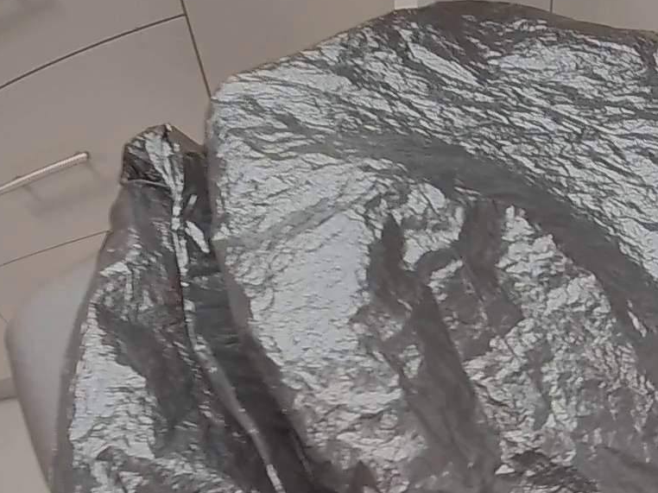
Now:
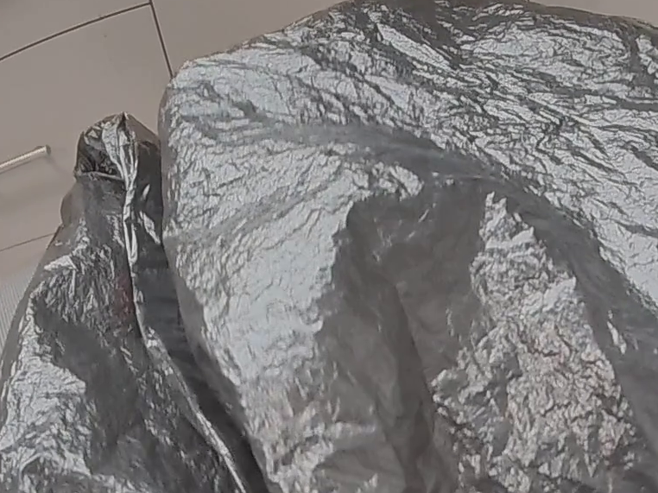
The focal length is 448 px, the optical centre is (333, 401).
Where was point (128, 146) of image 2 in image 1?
[173, 157]
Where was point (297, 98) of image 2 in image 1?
[335, 113]
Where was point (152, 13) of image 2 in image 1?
[186, 24]
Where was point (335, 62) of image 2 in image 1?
[370, 82]
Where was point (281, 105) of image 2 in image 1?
[320, 118]
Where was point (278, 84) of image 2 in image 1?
[317, 99]
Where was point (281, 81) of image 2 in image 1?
[320, 97]
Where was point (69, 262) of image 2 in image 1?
[124, 268]
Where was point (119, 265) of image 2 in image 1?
[169, 268]
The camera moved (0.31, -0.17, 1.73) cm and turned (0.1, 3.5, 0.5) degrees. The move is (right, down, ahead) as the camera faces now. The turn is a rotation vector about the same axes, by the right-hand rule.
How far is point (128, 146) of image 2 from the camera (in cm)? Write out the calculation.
Match in image 1: (173, 157)
Lens distortion: too large to triangulate
Depth ≈ 22.5 cm
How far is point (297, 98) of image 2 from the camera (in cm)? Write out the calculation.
Match in image 1: (335, 113)
Lens distortion: too large to triangulate
Depth ≈ 18.4 cm
